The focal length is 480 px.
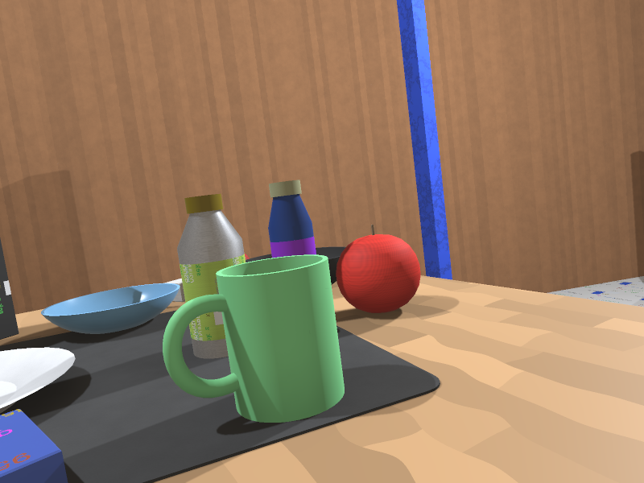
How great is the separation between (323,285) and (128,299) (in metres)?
0.424

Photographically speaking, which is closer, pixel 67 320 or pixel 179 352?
pixel 179 352

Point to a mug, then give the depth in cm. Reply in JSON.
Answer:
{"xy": [268, 339], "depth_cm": 25.7}

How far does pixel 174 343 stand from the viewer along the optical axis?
0.252 metres

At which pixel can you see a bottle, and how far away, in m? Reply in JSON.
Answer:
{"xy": [200, 264], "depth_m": 0.379}

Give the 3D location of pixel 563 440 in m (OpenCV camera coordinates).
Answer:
(0.107, 0.088, 0.213)

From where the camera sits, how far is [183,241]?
386mm

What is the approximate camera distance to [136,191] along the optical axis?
2753mm

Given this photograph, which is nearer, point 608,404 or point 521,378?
point 608,404

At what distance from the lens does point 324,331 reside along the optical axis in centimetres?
26.9

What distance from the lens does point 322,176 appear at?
2.924 metres

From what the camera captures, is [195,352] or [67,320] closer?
[195,352]

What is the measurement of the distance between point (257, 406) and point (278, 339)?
4.1 centimetres

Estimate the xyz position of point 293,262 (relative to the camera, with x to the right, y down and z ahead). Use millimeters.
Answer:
(-19, 14, 315)

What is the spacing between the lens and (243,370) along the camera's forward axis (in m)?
0.266

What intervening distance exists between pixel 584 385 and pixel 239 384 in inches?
7.48

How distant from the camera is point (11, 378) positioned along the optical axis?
38.4 cm

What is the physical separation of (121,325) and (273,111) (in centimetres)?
249.2

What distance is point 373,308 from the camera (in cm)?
44.6

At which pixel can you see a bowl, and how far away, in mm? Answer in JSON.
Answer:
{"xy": [113, 315], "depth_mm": 489}
